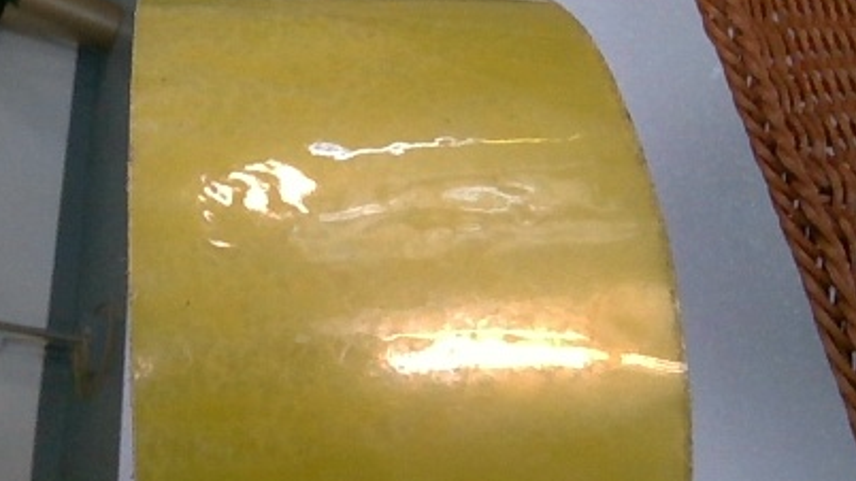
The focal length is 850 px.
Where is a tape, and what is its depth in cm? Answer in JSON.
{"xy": [409, 375], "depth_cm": 7.3}
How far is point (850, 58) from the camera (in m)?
0.31
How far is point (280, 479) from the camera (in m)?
0.07
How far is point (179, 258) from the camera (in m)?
0.07
